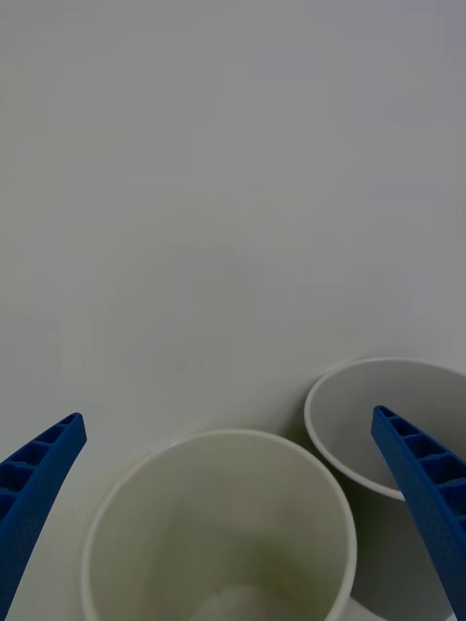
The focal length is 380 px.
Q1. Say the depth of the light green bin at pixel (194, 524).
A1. It's 15.9 inches away.

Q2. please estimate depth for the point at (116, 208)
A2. Somewhere near 11.4 inches.

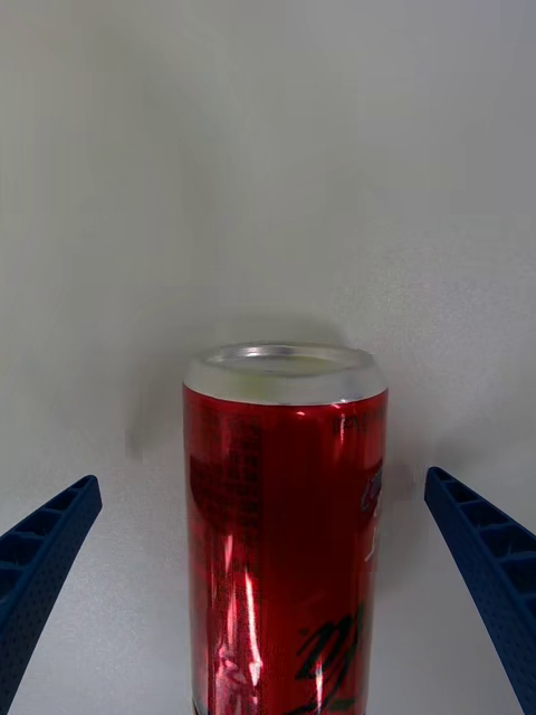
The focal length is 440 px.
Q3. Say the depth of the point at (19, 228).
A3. It's 5.4 inches away.

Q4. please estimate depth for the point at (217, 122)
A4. Somewhere near 5.0 inches.

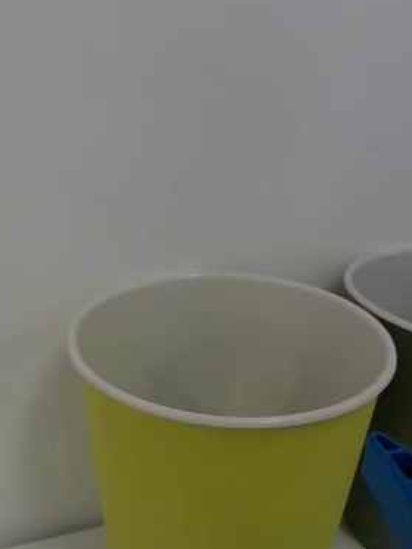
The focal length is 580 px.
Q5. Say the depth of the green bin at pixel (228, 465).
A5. It's 11.9 inches away.

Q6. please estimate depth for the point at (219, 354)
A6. Somewhere near 19.1 inches.

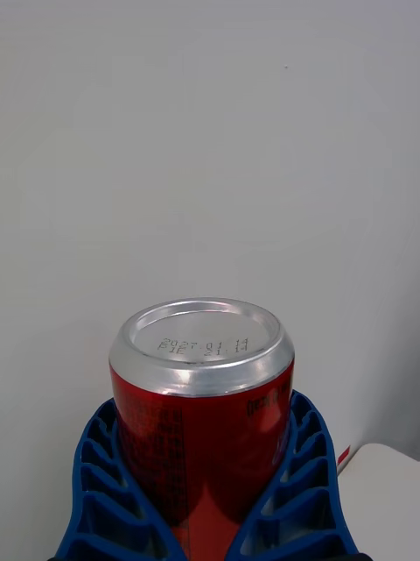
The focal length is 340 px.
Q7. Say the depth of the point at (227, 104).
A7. It's 9.5 inches away.

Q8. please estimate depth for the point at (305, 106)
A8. Somewhere near 11.7 inches.

